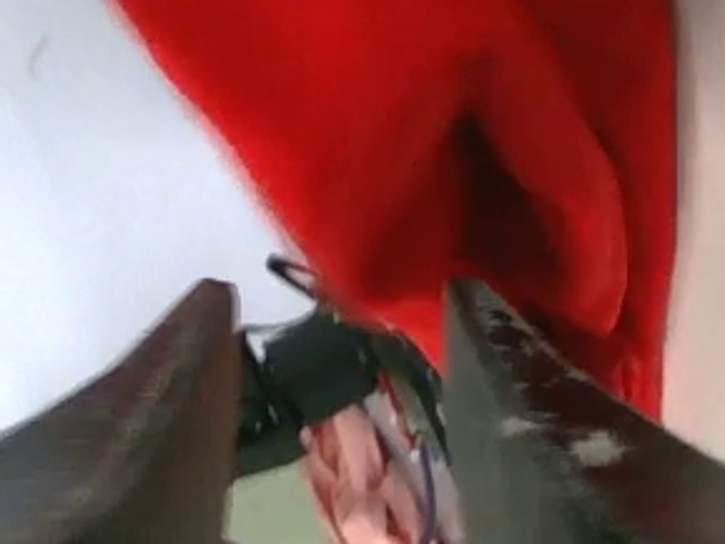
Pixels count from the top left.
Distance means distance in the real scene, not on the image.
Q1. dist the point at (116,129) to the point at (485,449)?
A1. 31.8 inches

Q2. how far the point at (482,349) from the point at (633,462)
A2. 1.3 inches

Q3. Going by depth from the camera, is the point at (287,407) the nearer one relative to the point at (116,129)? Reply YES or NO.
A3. YES

